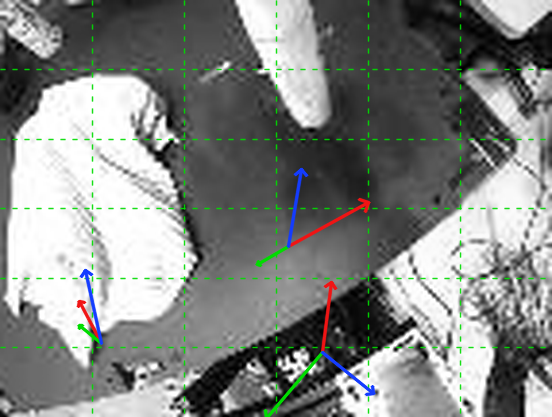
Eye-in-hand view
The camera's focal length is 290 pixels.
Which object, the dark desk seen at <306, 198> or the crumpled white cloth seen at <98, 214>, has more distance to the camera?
crumpled white cloth

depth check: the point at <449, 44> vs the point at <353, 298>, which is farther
point at <449, 44>

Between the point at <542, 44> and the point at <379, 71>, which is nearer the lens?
point at <379, 71>

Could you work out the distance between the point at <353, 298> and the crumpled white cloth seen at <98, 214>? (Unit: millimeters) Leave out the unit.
614

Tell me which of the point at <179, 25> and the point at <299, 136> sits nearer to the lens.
point at <299, 136>

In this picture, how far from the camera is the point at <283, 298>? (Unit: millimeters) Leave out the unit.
328

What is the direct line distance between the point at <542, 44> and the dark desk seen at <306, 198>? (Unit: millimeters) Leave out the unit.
778

